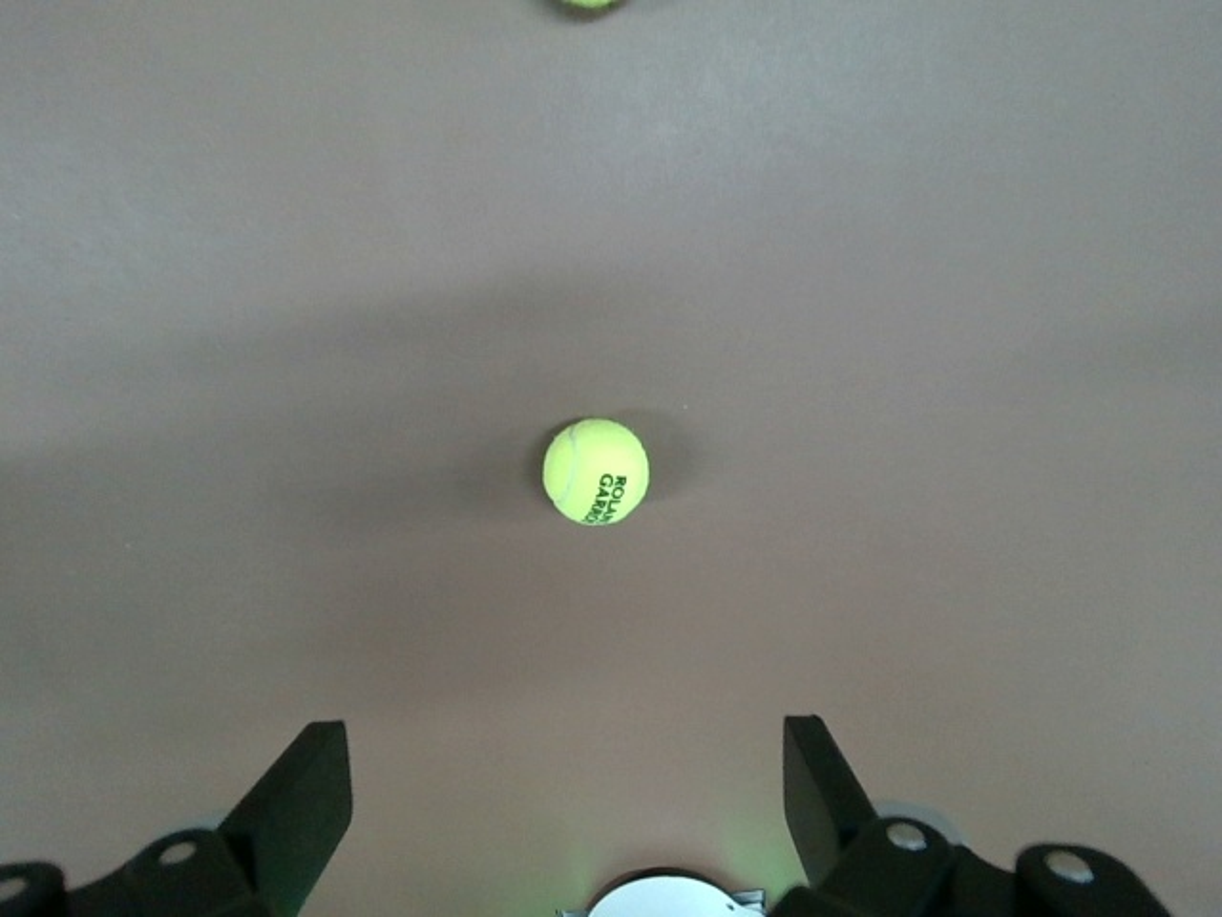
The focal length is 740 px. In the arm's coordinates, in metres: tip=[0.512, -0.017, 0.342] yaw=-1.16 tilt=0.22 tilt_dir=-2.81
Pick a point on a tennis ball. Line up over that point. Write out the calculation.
Tennis ball: pixel (596, 467)
Spot straight below the gripper: (602, 376)
Gap right in the picture ≈ -0.003 m
Gap up in the picture ≈ -0.044 m
Picture right, in the arm's axes = (cos(yaw), sin(yaw)) = (cos(-1.16), sin(-1.16)) = (0.399, -0.917)
Picture up, in the arm's axes = (-sin(yaw), cos(yaw)) = (0.917, 0.399)
Move = gap right × picture right + gap up × picture up = -0.003 × (0.399, -0.917) + (-0.044) × (0.917, 0.399) = (-0.042, -0.015) m
Target = tip + move = (0.512, -0.017) + (-0.042, -0.015) = (0.470, -0.032) m
Distance to move = √((-0.042)² + (-0.015)²) = 0.045 m
Lined up before moving (within 0.02 m)? 0.045 ≥ 0.02, so no
